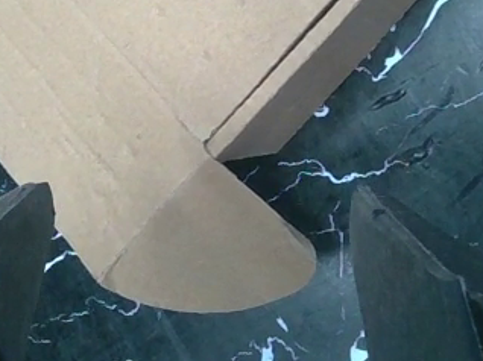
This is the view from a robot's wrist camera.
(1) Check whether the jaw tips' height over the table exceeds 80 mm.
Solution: Yes
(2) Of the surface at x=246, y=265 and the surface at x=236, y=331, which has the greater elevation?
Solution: surface at x=246, y=265
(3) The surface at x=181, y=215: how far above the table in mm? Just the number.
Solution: 60
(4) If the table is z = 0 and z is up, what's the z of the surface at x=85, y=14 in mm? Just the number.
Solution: 62
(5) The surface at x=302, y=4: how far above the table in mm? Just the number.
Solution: 62
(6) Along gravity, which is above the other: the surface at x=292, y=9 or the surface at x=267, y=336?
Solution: surface at x=292, y=9
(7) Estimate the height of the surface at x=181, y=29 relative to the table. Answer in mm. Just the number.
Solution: 62
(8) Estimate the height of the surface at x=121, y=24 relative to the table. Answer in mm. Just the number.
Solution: 62
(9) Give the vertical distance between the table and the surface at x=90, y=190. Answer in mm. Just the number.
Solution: 63
